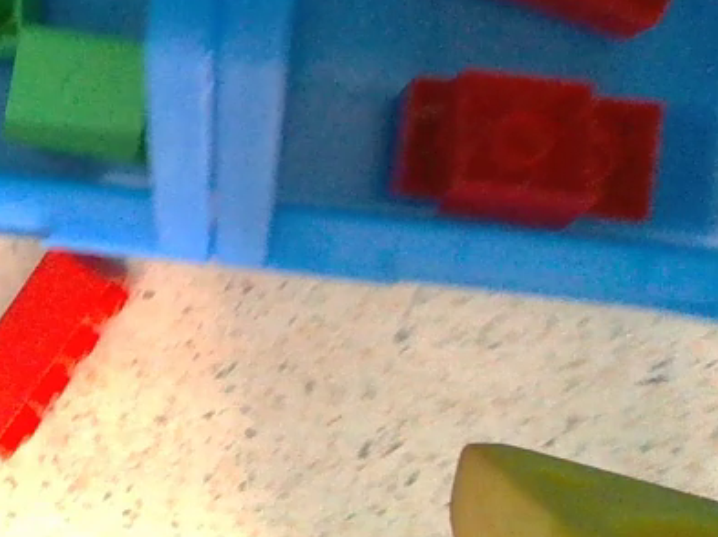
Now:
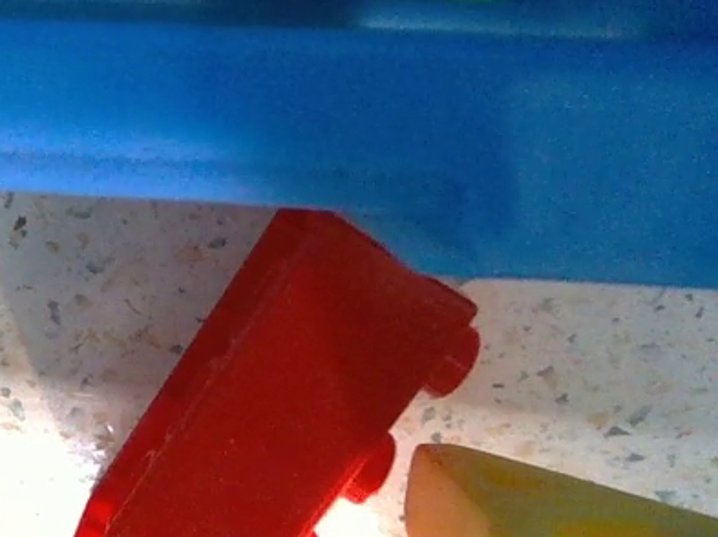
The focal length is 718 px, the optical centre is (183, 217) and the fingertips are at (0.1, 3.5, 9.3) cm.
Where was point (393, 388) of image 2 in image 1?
[79, 312]
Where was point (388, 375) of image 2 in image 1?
[77, 307]
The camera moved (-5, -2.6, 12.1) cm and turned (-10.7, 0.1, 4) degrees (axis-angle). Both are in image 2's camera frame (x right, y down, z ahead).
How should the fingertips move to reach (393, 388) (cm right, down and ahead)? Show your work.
Same point in image 1: (79, 312)
Lens distortion: small
Without the rotation = (79, 312) rotated by (10.7, -0.1, -4) degrees = (81, 184)
Disparity in x = 81 - 393 = -312 px
Pixels from centre = 81 - 183 = -102 px
Depth = (focal length · move right - pixels from centre · move ahead) / disparity = (718 · (-5) - (-102) · 12.1) / (-312) = (-3590 - (-1234.2)) / (-312) = -2355.8 / (-312) = 7.6 cm
Right of the camera = (x - centre x) · depth / focal length = (393 - 183) · 7.6 / 718 = 2.2 cm
Down from the camera = (y - centre y) · depth / focal length = (388 - 217) · 7.6 / 718 = 1.8 cm
Offset = (right, down, depth) - fingertips = (2.2, 1.8, 7.6) - (0.1, 3.5, 9.3) = (2.1, -1.7, -1.7) cm
Would closing now pinch that exact spot? no
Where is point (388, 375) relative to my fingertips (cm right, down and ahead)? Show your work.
Same point in image 1: (77, 307)
Lens distortion: small
Without the rotation = (77, 307) rotated by (10.7, -0.1, -4) degrees = (78, 180)
Disparity in x = 78 - 388 = -310 px
Pixels from centre = 78 - 183 = -105 px
Depth = (focal length · move right - pixels from centre · move ahead) / disparity = (718 · (-5) - (-105) · 12.1) / (-310) = (-3590 - (-1270.5)) / (-310) = -2319.5 / (-310) = 7.5 cm
Right of the camera = (x - centre x) · depth / focal length = (388 - 183) · 7.5 / 718 = 2.1 cm
Down from the camera = (y - centre y) · depth / focal length = (375 - 217) · 7.5 / 718 = 1.7 cm
Offset = (right, down, depth) - fingertips = (2.1, 1.7, 7.5) - (0.1, 3.5, 9.3) = (2.0, -1.8, -1.8) cm
Would closing now pinch that exact spot? no
